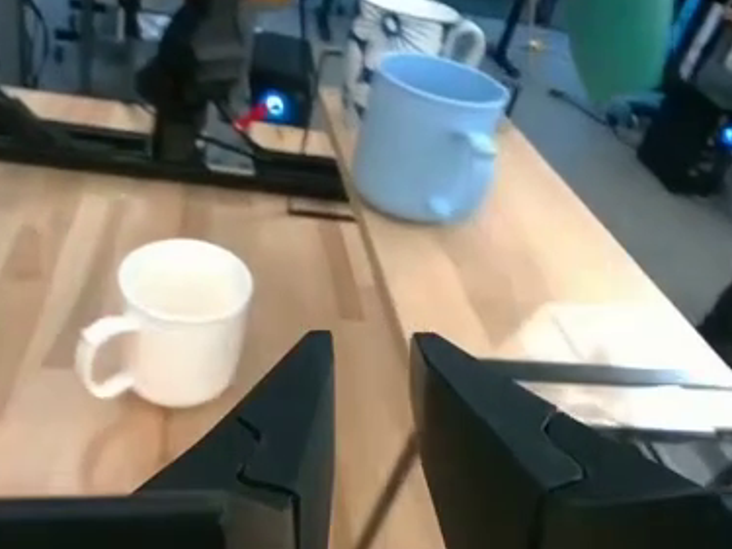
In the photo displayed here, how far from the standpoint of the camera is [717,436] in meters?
0.334

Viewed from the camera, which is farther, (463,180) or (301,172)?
(301,172)

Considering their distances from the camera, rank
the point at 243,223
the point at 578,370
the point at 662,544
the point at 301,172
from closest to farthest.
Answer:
the point at 662,544
the point at 578,370
the point at 243,223
the point at 301,172

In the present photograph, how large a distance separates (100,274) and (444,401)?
1.624ft

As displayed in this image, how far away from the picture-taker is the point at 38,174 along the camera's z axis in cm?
62.0

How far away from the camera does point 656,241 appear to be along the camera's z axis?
288.3 centimetres

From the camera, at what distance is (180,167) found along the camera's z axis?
66.7 centimetres

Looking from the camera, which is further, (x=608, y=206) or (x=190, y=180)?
(x=608, y=206)

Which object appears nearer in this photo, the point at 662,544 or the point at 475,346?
the point at 662,544

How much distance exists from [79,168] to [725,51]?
13.284ft

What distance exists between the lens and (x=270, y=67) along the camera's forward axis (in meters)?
1.989

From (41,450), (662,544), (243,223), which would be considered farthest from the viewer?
(243,223)

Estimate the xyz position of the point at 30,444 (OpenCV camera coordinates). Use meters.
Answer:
(-0.208, 0.105, 0.383)

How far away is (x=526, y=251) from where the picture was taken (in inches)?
16.94

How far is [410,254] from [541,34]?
201.09 inches

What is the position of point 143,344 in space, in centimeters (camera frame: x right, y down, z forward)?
(-13.9, 4.4, 39.1)

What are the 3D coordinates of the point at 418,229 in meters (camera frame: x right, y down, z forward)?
(0.034, -0.030, 0.420)

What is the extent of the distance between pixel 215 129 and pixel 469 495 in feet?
2.230

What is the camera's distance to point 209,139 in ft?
2.263

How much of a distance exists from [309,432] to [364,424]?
0.408 meters

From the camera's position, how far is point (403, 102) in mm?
371

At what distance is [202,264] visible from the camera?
44.6 centimetres

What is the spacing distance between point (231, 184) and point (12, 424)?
1.187ft
